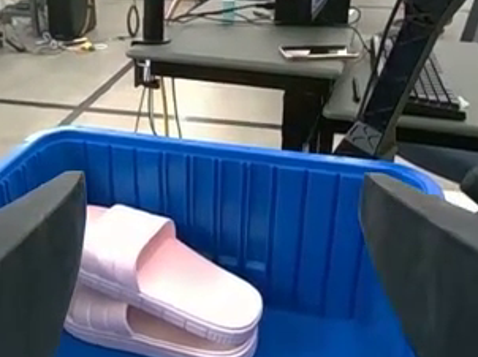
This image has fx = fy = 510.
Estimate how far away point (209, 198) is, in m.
0.59
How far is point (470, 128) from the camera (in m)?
0.88
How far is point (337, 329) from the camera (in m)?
0.57
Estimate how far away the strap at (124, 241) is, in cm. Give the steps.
Physical span ≈ 8.4 cm
Edge pixels: (107, 280), (138, 211)
Apparent span = sqrt((138 - 107)^2 + (280 - 211)^2) = 76 px
Depth = focal length * physical span / apparent span = 510 * 8.4 / 76 = 56.4 cm
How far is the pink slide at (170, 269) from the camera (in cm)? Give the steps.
Physical span ≈ 8.2 cm
Edge pixels: (152, 313), (182, 243)
Apparent span = sqrt((182 - 152)^2 + (313 - 243)^2) = 76 px
Depth = focal length * physical span / apparent span = 510 * 8.2 / 76 = 55.0 cm
